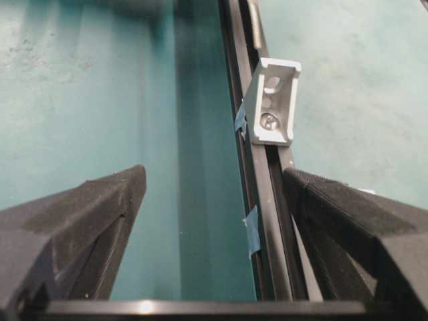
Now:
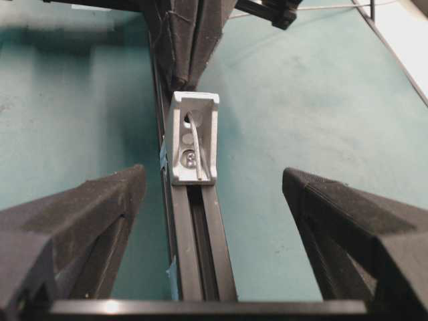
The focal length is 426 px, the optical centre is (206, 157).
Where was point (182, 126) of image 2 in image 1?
[264, 90]
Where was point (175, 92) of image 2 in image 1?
[261, 58]
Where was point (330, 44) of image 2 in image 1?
[387, 23]
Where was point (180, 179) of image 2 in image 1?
[260, 139]
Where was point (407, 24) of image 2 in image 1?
out of view
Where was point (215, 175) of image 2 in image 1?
[291, 137]
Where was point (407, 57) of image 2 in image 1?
out of view
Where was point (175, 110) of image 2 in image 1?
[260, 75]
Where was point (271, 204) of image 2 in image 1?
[330, 171]
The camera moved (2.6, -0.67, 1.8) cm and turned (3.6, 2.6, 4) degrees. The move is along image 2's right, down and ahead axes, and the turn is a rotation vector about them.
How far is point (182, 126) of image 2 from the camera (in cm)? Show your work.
Match in image 1: (264, 90)
Lens distortion: small
Corrected for the turn = (264, 90) rotated by (-3.6, -2.6, -4) degrees = (240, 114)
Disparity in x = 240 - 182 = 58 px
Pixels from centre = 240 - 206 = 34 px
Depth = (focal length * move right - pixels from centre * move ahead) / disparity = (426 * 2.6 - 34 * 1.8) / 58 = (1107.6 - 61.2) / 58 = 1046.4 / 58 = 18.0 cm
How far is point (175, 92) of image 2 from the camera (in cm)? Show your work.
Match in image 1: (261, 58)
Lens distortion: small
Corrected for the turn = (261, 58) rotated by (-3.6, -2.6, -4) degrees = (235, 83)
Disparity in x = 235 - 175 = 60 px
Pixels from centre = 235 - 206 = 29 px
Depth = (focal length * move right - pixels from centre * move ahead) / disparity = (426 * 2.6 - 29 * 1.8) / 60 = (1107.6 - 52.2) / 60 = 1055.4 / 60 = 17.6 cm
